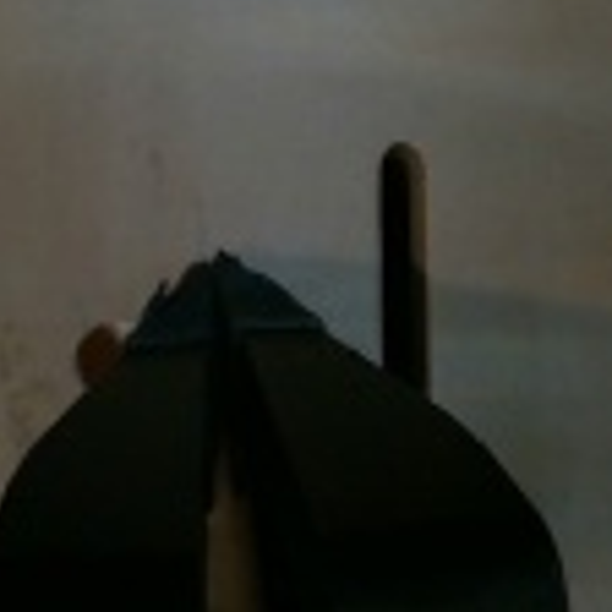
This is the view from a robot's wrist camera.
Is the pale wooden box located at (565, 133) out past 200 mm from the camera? No.
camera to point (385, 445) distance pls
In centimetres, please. 9.2
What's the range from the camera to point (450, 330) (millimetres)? 142
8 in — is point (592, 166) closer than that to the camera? Yes.
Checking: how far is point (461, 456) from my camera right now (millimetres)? 91
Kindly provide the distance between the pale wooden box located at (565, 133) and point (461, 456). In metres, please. 0.069
